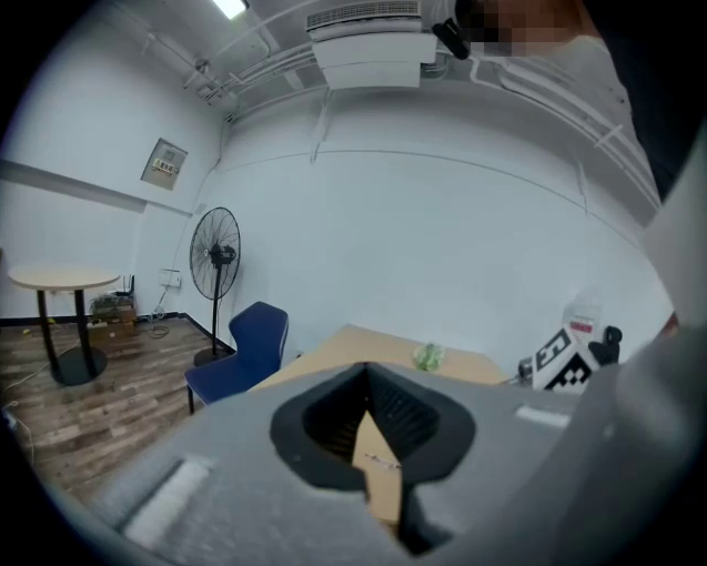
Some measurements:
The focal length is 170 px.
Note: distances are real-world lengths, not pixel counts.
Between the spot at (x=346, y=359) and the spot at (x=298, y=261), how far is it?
about 91.3 centimeters

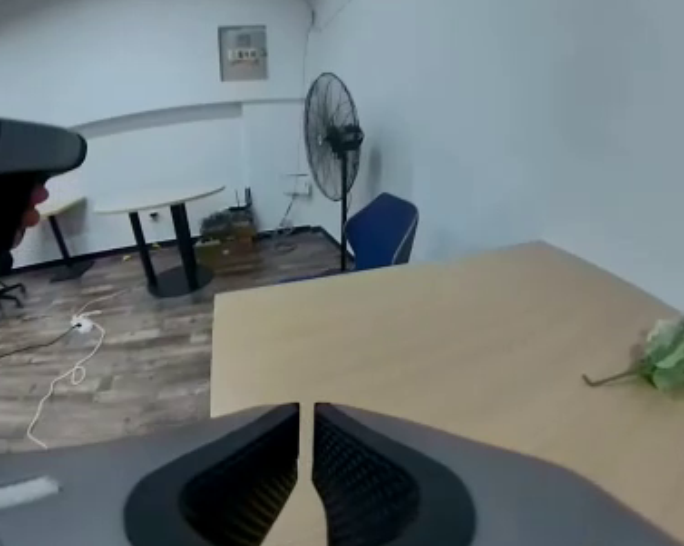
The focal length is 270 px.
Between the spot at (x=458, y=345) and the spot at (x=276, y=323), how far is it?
about 28.9 centimeters

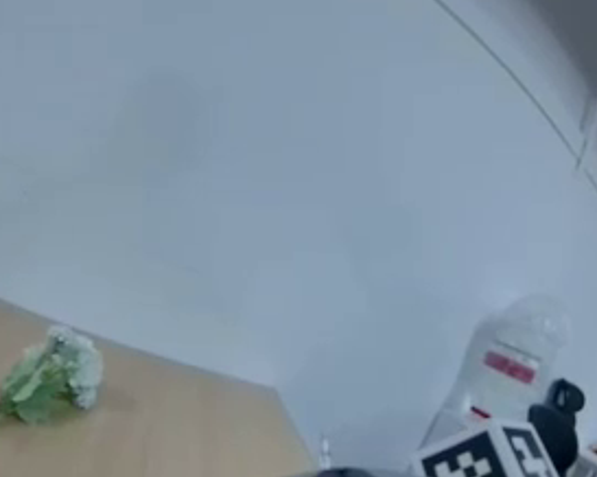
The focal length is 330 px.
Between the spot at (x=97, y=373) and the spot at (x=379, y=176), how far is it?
about 84.5 centimeters

